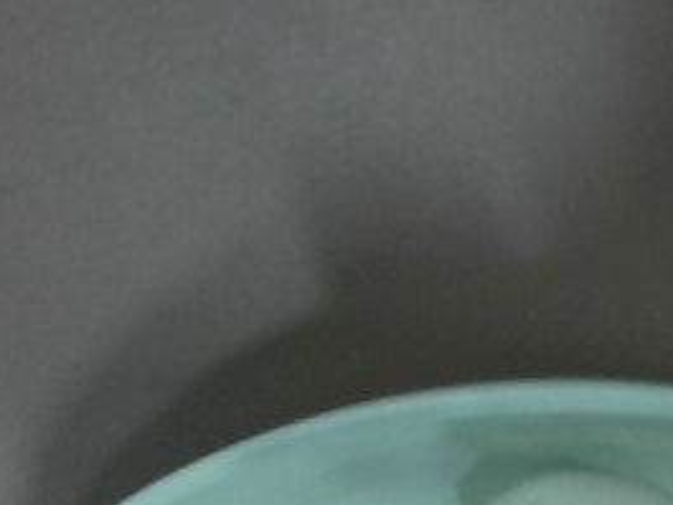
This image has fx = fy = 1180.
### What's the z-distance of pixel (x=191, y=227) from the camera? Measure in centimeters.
About 16.2 centimeters.

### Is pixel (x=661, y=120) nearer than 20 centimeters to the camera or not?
Yes.

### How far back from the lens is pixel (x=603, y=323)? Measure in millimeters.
That's 155 millimeters.

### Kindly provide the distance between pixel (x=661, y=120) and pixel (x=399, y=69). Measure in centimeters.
approx 3.3 centimeters

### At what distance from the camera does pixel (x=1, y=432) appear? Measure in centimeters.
Looks like 18.0 centimeters.

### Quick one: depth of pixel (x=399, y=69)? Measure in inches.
Close to 5.9 inches.

